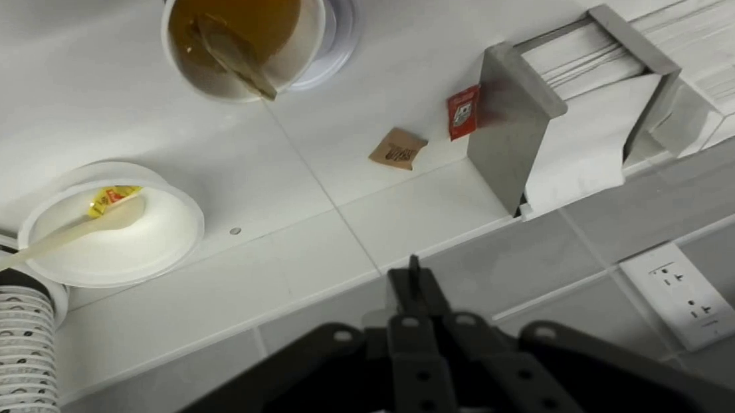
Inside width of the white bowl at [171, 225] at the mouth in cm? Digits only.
14
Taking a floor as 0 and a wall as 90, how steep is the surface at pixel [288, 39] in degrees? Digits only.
73
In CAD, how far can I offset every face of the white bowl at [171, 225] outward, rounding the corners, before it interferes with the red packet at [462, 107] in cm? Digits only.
29
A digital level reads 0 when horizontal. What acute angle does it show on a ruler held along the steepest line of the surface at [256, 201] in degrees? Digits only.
0
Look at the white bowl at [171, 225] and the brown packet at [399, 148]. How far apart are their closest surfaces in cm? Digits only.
21
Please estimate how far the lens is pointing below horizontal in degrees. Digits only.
32
